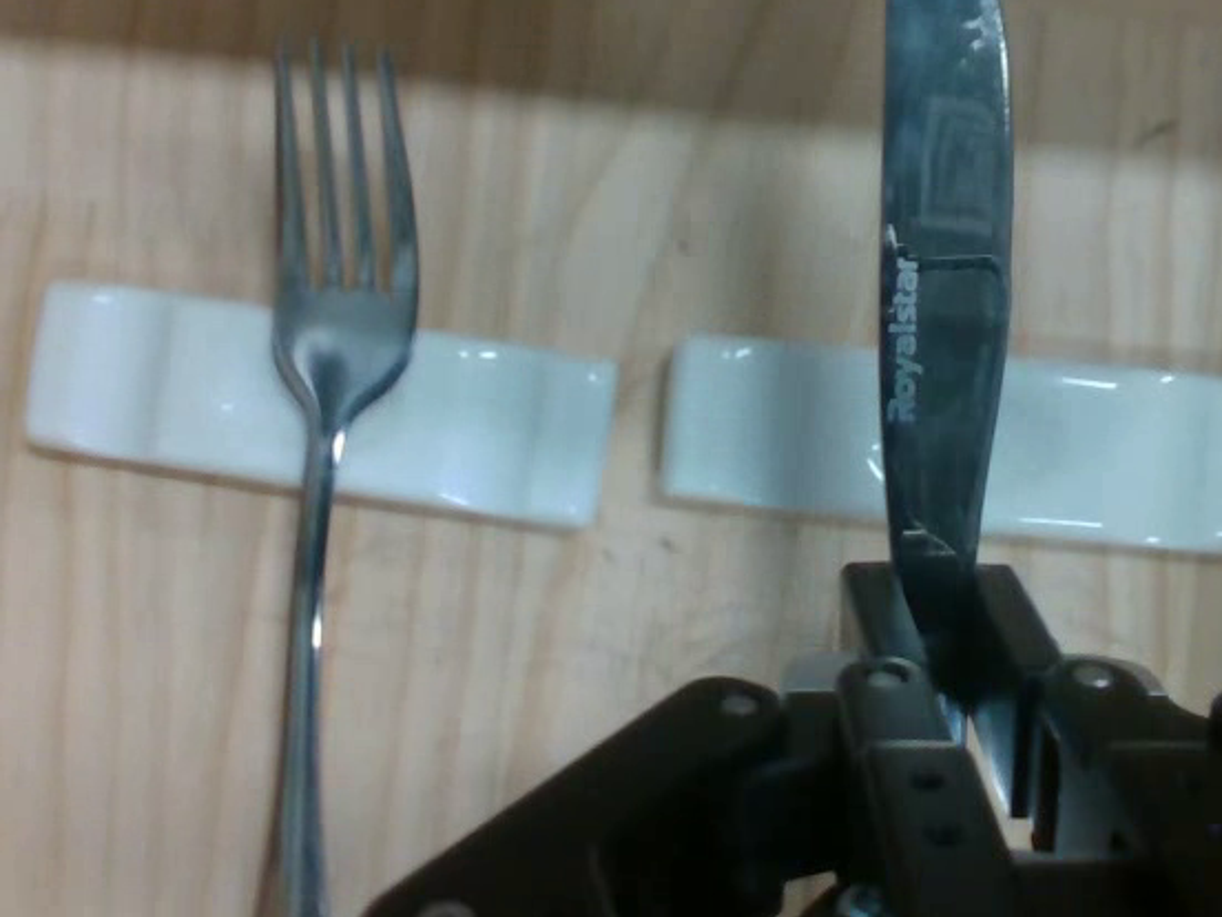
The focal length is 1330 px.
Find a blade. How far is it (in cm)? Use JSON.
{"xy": [946, 171], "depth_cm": 17.4}
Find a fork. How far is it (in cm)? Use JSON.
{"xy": [342, 337], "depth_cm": 26.4}
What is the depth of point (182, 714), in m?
0.273
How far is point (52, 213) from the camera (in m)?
0.279
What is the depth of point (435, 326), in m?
0.273
